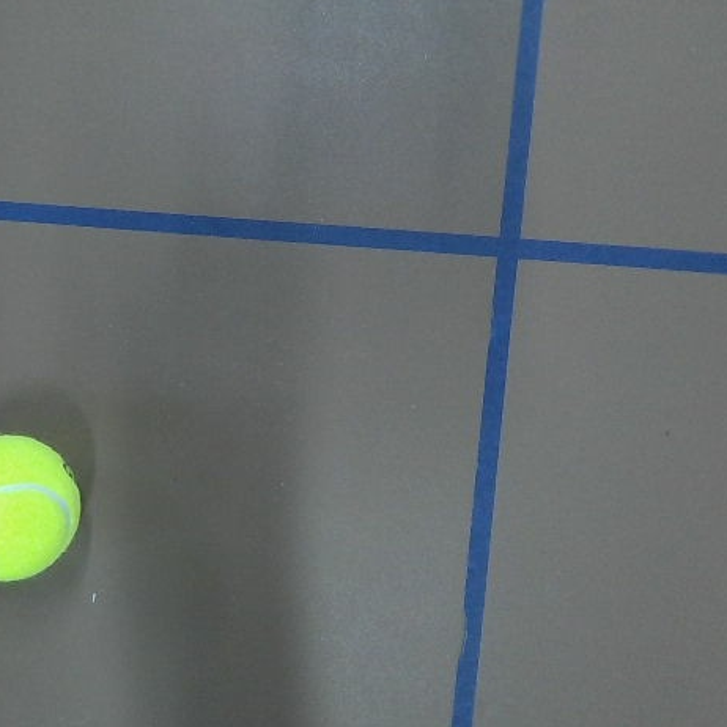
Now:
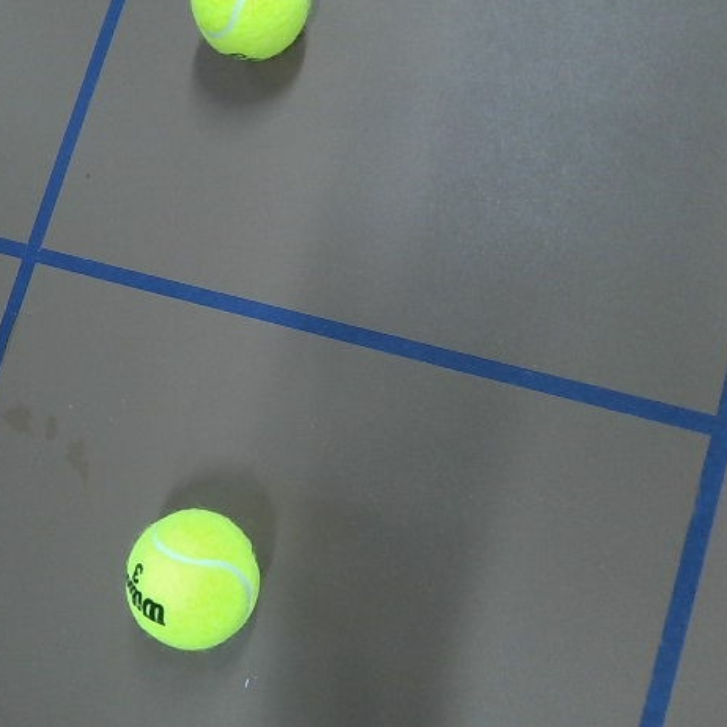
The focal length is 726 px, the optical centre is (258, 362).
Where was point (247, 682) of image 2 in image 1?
[94, 596]
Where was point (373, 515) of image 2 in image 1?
[189, 403]
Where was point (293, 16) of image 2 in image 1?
out of view
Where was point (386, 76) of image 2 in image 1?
out of view
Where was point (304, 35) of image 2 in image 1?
out of view
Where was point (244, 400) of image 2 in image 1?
[34, 312]
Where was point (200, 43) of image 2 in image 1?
out of view
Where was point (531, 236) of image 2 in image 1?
[297, 83]
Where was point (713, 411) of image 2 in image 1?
[496, 232]
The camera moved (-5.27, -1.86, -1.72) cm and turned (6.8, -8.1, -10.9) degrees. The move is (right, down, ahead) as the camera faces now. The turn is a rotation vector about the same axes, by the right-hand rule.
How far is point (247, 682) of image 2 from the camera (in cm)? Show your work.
Same point in image 1: (94, 596)
Lens distortion: small
With the camera's turn undone = (94, 596) rotated by (-6.8, 8.1, 10.9) degrees = (144, 660)
Parallax in x = 144 - 247 = -103 px
Pixels from centre = 144 - 258 = -114 px
Depth = (focal length × move right - pixels from centre × move ahead) / parallax = (726 × (-5.27) - (-114) × (-1.72)) / (-103) = (-3826.02 - 196.08) / (-103) = -4022.1 / (-103) = 39.0 cm
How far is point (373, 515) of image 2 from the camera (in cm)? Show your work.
Same point in image 1: (189, 403)
Lens distortion: small
With the camera's turn undone = (189, 403) rotated by (-6.8, 8.1, 10.9) degrees = (276, 485)
Parallax in x = 276 - 373 = -97 px
Pixels from centre = 276 - 258 = 18 px
Depth = (focal length × move right - pixels from centre × move ahead) / parallax = (726 × (-5.27) - 18 × (-1.72)) / (-97) = (-3826.02 - (-30.96)) / (-97) = -3795.06 / (-97) = 39.1 cm
